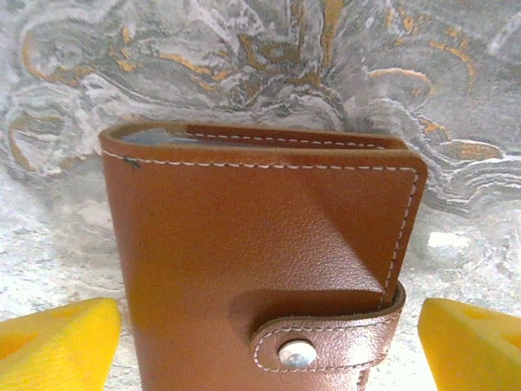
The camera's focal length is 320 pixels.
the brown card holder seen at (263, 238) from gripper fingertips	35 millimeters.
